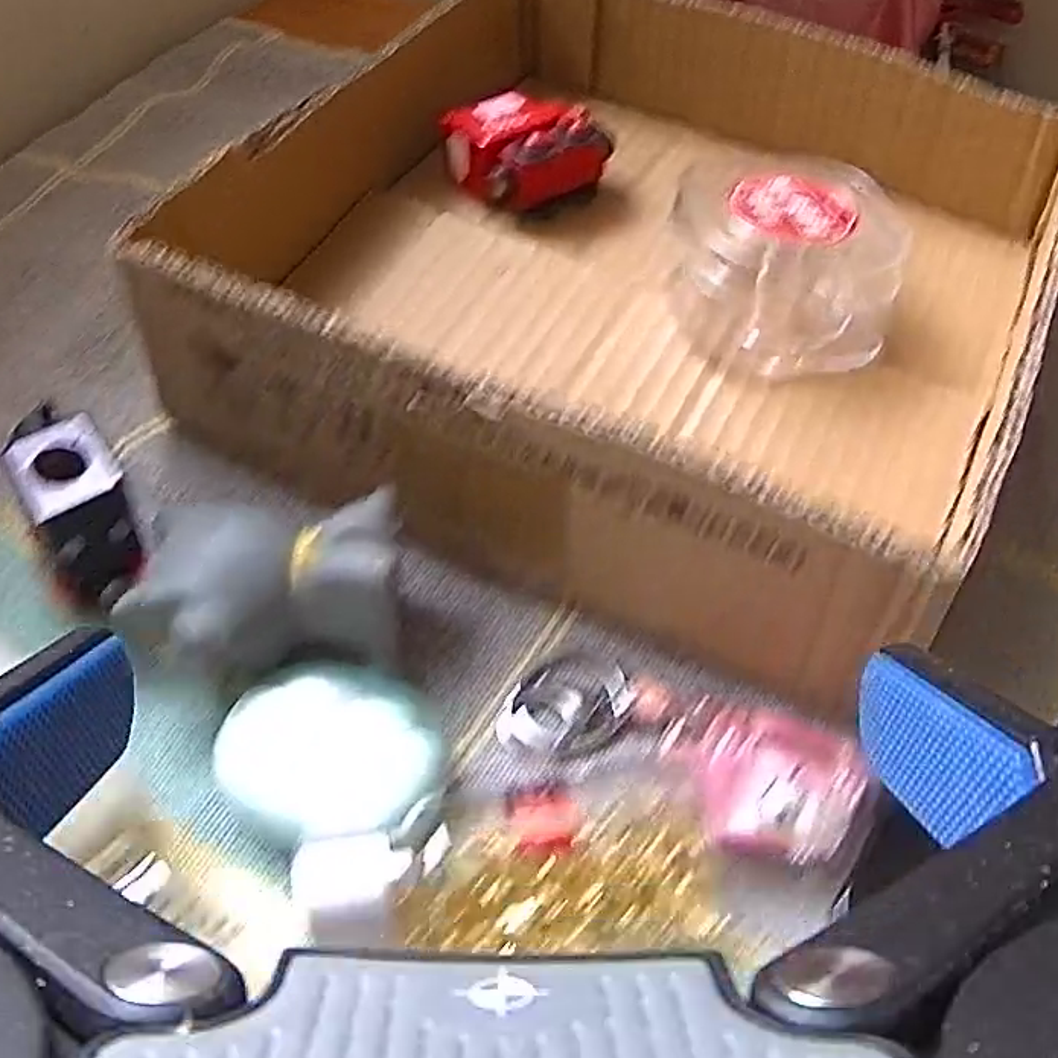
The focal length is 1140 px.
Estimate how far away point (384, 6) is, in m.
0.600
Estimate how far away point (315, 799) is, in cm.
26.0
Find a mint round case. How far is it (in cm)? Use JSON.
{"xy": [328, 757], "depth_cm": 26.7}
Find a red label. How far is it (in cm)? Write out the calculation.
Location: (793, 207)
Opposite edges: (729, 192), (856, 223)
Size in pixels = √((856 - 729)² + (223 - 192)²) = 131 px
Physical size ≈ 4.4 cm
Depth = focal length · physical size / size in pixels = 1140 · 4.4 / 131 = 38.3 cm
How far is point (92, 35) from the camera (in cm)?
52.9
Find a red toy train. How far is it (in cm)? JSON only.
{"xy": [529, 156], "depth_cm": 41.7}
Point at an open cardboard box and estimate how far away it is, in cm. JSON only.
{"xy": [586, 468], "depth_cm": 27.6}
